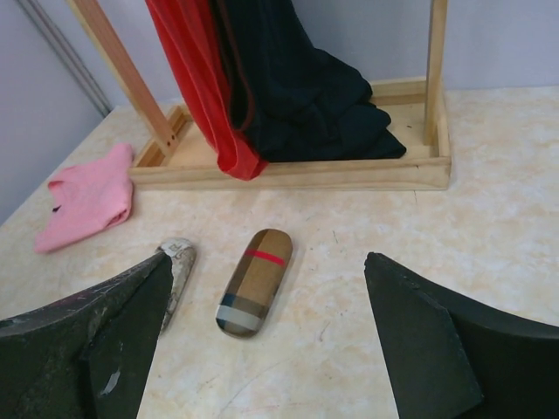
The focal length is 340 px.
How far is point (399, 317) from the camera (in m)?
0.111
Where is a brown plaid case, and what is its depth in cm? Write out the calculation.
Pixel: (258, 272)
Endpoints: (232, 334), (277, 230)
Span in the image = √((277 − 232)² + (334 − 230)²) = 113 px
Actual span ≈ 15.4 cm
Distance = focal length × actual span ÷ span in the image = 340 × 15.4 ÷ 113 = 46.3 cm
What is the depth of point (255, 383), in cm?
39.7
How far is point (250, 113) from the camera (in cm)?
41.1
